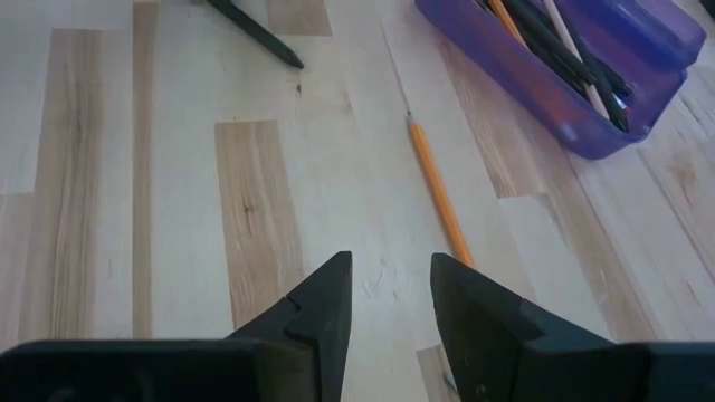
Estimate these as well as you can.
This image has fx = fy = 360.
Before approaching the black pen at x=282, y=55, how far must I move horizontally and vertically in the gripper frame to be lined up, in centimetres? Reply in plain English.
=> To line the gripper up with the black pen at x=282, y=55 in its own frame, it should move 6.4cm left and 6.4cm up.
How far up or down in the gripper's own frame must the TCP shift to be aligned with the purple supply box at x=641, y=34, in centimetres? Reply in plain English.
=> The gripper's vertical error to the purple supply box at x=641, y=34, expressed in its own frame, is 8.4cm up.
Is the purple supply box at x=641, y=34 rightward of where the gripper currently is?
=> Yep
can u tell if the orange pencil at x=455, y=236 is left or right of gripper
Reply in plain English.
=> Relative to my fingers, the orange pencil at x=455, y=236 is on my right.
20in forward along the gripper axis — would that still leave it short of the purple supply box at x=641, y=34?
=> Nope
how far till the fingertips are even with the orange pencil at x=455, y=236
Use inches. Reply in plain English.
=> Along the gripper's pointing direction, the orange pencil at x=455, y=236 lies ahead of the fingertips by 4.3in.
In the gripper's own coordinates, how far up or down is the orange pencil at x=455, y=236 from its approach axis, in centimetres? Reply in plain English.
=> In the tool frame, the vertical correction needed to align with the orange pencil at x=455, y=236 is 4.3cm down.
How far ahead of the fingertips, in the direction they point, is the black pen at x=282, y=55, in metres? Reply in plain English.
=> Counting only the direction the gripper points, the black pen at x=282, y=55 is ahead of the jaw tips by 0.176m.
